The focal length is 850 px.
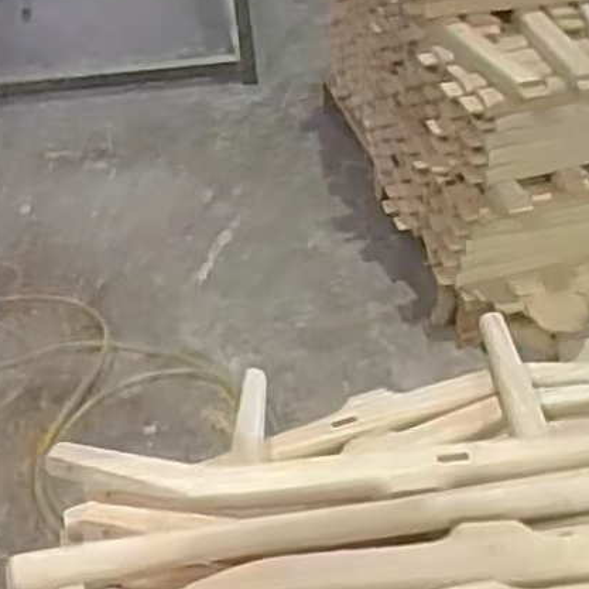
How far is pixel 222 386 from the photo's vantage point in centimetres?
156.6

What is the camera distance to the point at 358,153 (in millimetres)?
2164

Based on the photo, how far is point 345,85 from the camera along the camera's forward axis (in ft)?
6.98

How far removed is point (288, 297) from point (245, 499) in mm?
884

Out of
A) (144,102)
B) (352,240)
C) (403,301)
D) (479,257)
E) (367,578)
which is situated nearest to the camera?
(367,578)

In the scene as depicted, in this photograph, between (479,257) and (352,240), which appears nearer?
(479,257)

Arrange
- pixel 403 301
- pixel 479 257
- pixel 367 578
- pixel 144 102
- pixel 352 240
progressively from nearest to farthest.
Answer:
pixel 367 578 < pixel 479 257 < pixel 403 301 < pixel 352 240 < pixel 144 102

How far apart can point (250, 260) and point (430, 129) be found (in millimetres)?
484

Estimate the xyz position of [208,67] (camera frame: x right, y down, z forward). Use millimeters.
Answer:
(-233, -626, 2402)

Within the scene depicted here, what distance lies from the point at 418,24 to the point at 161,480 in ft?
3.46

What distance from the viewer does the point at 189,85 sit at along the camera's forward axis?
2.42 m

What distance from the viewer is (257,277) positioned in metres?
1.81

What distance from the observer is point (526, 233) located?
1504 millimetres

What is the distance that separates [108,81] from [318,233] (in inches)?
35.16

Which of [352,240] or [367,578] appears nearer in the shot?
[367,578]

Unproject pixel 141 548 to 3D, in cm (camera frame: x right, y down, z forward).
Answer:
(-13.1, 22.1, 75.2)

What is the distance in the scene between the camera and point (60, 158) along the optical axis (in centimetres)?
211.3

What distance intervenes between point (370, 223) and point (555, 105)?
0.60 metres

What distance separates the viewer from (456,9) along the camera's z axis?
5.011 feet

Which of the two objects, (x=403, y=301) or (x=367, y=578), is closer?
(x=367, y=578)

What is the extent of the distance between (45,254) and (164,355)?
420 mm

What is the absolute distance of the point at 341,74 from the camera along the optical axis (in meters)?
2.12

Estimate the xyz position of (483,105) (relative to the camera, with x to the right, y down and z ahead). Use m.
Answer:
(0.310, -0.311, 1.380)
